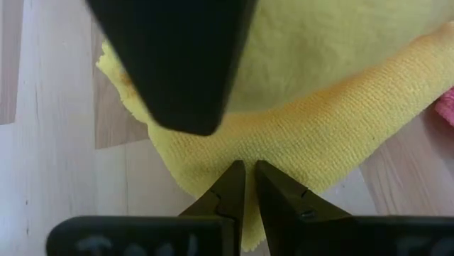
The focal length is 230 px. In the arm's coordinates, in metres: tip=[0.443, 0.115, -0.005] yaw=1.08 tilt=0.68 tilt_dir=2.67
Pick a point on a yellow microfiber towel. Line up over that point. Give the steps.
Yellow microfiber towel: at (311, 135)
Spot straight below the gripper: (247, 171)
Error right in the picture: about 0.030 m
Error up in the picture: about 0.015 m
Picture right, in the arm's axes = (cos(yaw), sin(yaw)) = (cos(1.08), sin(1.08)) = (0.471, 0.882)
Picture up, in the arm's axes = (-sin(yaw), cos(yaw)) = (-0.882, 0.471)
Move = error right * picture right + error up * picture up = 0.030 * (0.471, 0.882) + 0.015 * (-0.882, 0.471) = (0.001, 0.034) m
New position = tip + move = (0.443, 0.115) + (0.001, 0.034) = (0.444, 0.149) m
Distance to move = sqrt(0.001^2 + 0.034^2) = 0.034 m
Lined up already (within 0.02 m)? 0.034 >= 0.02, so no
